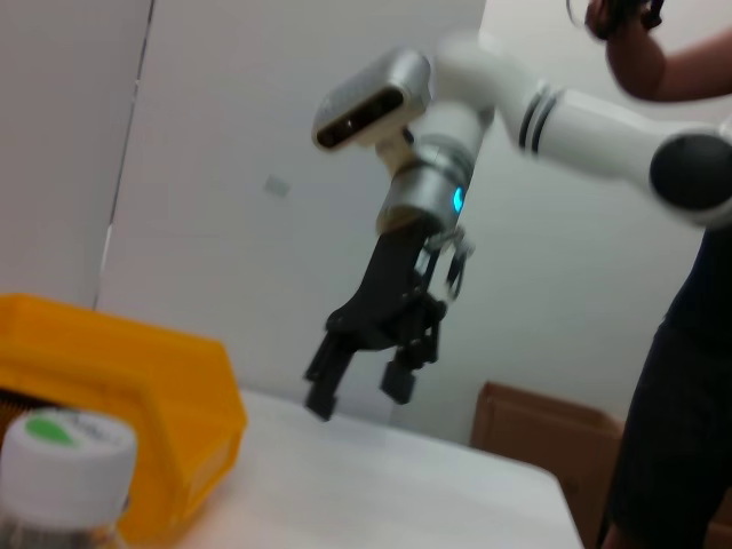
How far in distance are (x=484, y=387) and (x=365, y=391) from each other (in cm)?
185.2

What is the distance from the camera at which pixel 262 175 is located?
86.1 cm

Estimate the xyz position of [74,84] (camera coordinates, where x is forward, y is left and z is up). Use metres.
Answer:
(0.737, 0.297, 0.203)

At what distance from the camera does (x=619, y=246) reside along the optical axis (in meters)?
2.58

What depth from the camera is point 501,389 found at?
2.63 metres

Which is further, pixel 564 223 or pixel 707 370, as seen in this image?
pixel 564 223

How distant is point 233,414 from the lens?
0.56 metres

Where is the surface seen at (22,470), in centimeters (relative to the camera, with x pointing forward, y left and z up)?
(16.0, 7.6, -4.4)

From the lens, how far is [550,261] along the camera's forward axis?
2609 mm

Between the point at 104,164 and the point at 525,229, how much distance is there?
199.3 cm

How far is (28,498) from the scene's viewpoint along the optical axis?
0.16 m

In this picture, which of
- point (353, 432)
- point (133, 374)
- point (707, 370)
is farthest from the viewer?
point (707, 370)

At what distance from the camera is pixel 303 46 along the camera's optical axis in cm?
83.9

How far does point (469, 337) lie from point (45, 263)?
2078 millimetres

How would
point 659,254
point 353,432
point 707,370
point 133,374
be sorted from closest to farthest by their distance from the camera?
point 133,374 → point 353,432 → point 707,370 → point 659,254

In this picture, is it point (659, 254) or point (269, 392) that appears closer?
point (269, 392)

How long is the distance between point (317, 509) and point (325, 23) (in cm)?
55.8

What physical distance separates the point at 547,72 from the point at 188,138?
1806mm

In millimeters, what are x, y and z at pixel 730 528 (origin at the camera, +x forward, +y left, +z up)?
(2072, -1098, -744)

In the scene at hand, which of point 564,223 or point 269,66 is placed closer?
point 269,66

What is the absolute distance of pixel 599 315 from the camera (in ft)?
8.59

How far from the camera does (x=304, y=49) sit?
839 millimetres

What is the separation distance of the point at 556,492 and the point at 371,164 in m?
0.42
